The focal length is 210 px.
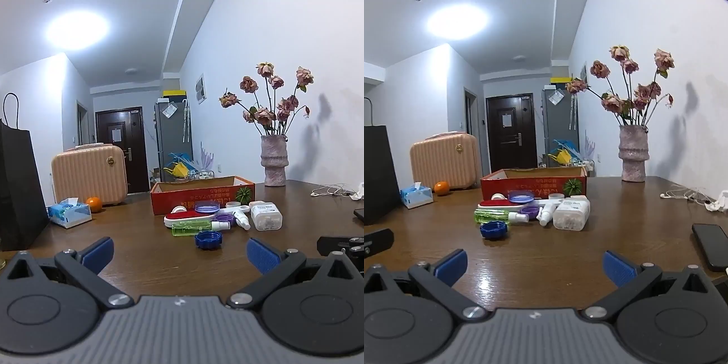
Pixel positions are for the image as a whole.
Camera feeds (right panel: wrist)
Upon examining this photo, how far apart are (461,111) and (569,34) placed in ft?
7.421

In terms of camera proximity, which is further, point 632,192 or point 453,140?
point 453,140

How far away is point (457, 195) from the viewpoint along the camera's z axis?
2.484 feet

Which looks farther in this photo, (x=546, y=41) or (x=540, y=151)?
(x=540, y=151)

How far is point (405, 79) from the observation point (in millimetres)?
2602

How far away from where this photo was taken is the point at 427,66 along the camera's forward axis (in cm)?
260.0

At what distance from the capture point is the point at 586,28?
1.960 metres

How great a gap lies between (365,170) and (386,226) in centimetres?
20.4

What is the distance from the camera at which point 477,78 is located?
428.5 centimetres

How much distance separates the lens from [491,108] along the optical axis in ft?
16.159

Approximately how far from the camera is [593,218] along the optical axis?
1.528 ft

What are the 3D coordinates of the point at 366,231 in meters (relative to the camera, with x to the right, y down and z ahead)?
(-0.505, 0.127, 0.411)

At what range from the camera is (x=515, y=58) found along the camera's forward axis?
12.255 ft

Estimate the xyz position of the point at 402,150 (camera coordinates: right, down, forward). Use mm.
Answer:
(-2327, -575, 2818)

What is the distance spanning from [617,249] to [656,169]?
83.8cm

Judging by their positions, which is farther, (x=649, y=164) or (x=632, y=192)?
(x=649, y=164)

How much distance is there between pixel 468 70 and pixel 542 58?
5.076 feet
